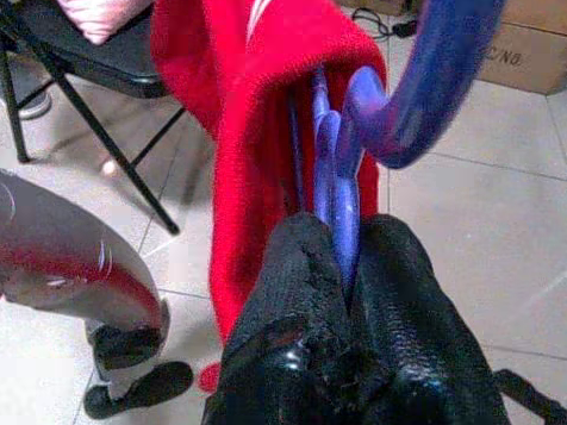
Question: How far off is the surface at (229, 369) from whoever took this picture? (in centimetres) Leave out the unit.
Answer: 6.4

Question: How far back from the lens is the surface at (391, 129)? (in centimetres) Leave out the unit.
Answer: 6.0

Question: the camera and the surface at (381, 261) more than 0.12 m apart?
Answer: No.

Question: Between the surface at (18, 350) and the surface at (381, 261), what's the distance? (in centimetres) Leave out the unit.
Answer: 101.1

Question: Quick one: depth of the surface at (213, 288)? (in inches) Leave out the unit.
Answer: 5.9

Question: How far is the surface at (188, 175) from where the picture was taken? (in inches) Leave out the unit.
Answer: 46.2

